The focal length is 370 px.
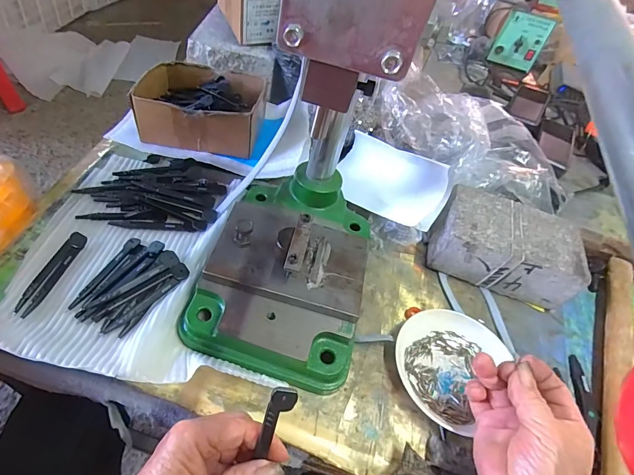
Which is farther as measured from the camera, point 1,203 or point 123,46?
point 123,46

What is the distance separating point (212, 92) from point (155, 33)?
4.571 feet

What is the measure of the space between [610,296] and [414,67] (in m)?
0.354

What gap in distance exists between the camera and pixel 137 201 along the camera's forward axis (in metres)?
0.406

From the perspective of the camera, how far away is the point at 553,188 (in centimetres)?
55.0

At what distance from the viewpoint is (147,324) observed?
329 millimetres

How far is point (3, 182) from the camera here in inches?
14.31

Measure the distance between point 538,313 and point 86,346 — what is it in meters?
0.483

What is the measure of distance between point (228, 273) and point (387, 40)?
22.8 centimetres

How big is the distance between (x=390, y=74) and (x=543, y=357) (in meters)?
0.400

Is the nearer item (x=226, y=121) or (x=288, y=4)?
(x=288, y=4)

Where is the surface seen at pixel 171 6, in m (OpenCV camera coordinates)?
(-0.723, -1.137, 1.774)

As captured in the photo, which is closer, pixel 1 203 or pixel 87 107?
pixel 1 203

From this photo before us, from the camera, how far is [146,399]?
312 millimetres

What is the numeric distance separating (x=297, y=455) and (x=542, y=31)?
879 mm

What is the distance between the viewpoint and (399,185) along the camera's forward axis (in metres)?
0.469

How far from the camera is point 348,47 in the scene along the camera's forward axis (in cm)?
20.7

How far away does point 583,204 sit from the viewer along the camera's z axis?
614 mm

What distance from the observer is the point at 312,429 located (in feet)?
1.049

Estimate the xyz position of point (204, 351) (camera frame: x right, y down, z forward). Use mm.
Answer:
(-104, 105, 333)

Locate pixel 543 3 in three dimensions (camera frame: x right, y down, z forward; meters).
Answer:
(0.553, -0.581, 1.001)

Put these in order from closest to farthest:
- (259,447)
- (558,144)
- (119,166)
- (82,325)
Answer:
(259,447)
(82,325)
(119,166)
(558,144)

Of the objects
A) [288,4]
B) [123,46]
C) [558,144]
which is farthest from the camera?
[123,46]
